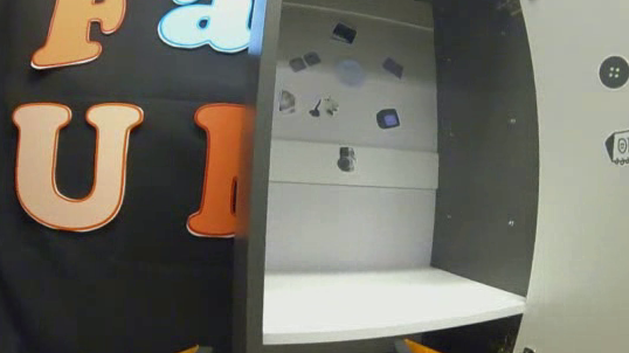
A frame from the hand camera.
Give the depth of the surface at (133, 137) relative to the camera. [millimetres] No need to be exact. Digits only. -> 711
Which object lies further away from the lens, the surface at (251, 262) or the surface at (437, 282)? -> surface at (437, 282)
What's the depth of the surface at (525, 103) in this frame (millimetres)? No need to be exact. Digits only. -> 460
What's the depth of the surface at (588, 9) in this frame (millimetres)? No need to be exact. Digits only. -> 318
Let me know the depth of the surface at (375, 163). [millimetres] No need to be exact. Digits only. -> 650
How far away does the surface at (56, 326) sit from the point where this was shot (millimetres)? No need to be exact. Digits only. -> 647
